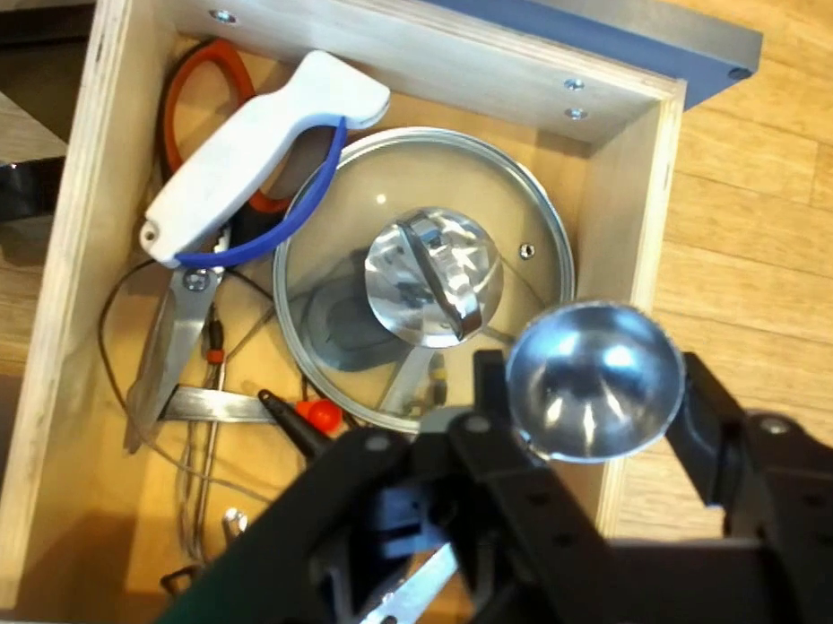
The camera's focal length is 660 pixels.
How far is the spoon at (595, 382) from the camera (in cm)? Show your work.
Physical size ≈ 3.8 cm
Edges: (595, 301), (595, 463)
Size in pixels = 463 - 301 = 162 px
Distance from the camera = focal length · physical size / size in pixels = 660 · 3.8 / 162 = 15.5 cm
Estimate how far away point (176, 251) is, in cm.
31.6
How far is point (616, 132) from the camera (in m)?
0.37
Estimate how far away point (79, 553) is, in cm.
33.1
